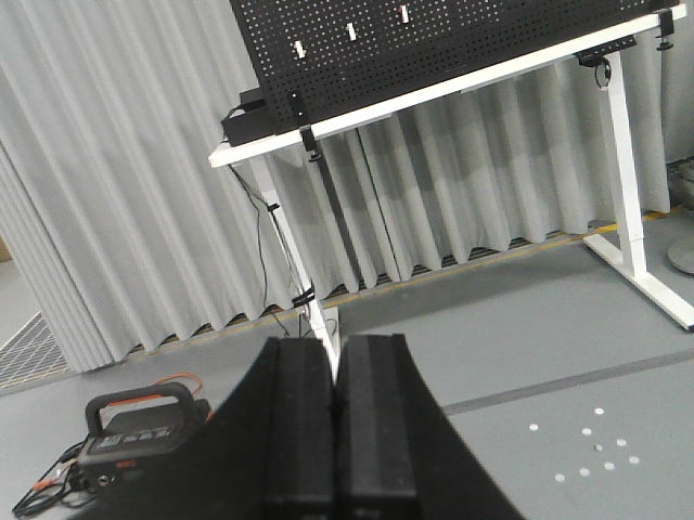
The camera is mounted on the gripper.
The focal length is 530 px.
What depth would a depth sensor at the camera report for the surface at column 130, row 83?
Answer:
Around 6.5 ft.
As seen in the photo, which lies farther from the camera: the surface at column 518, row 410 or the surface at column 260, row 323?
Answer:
The surface at column 260, row 323 sits farther back.
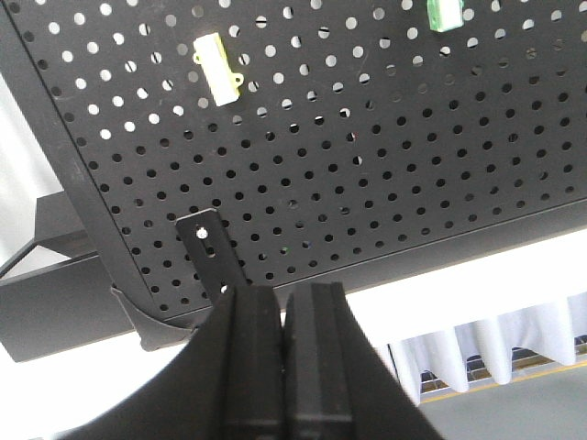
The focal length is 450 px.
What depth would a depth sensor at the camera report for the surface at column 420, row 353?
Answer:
Around 3.9 ft.
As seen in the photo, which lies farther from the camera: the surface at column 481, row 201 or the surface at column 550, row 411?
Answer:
The surface at column 550, row 411 sits farther back.
